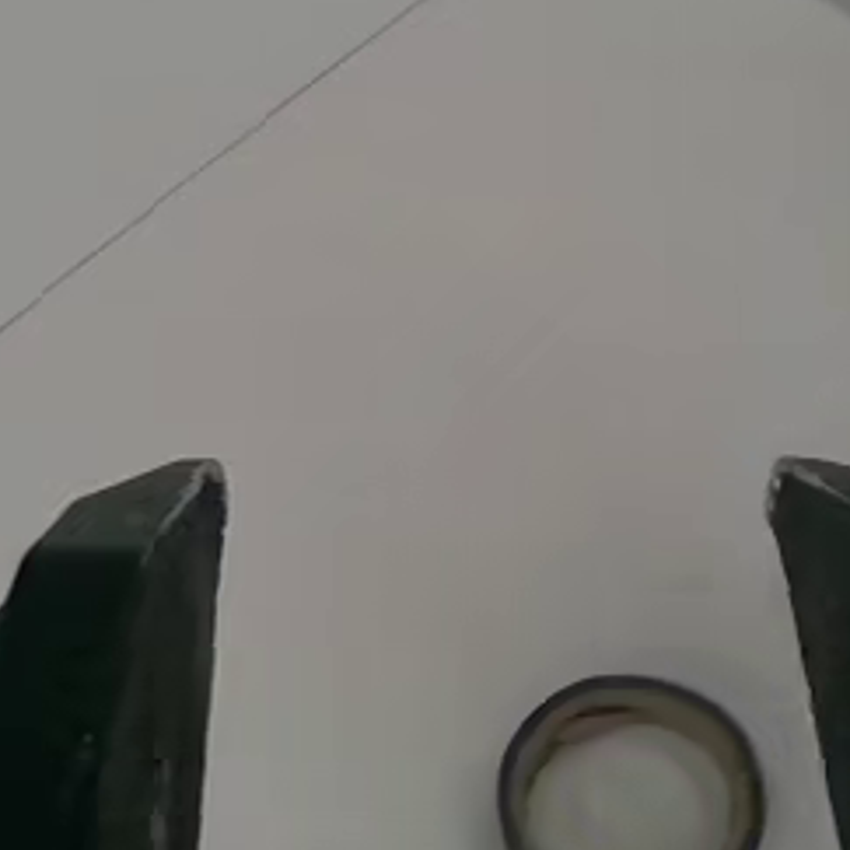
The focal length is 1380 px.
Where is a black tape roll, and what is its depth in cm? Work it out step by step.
Pixel: (592, 708)
Endpoints: (501, 809), (764, 809)
Size in pixels = 764 - 501 = 263 px
Physical size ~ 4.1 cm
Depth = focal length * physical size / size in pixels = 1380 * 4.1 / 263 = 21.5 cm
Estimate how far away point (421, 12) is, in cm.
32.9
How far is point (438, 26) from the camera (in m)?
0.326
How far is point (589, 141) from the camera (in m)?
0.299
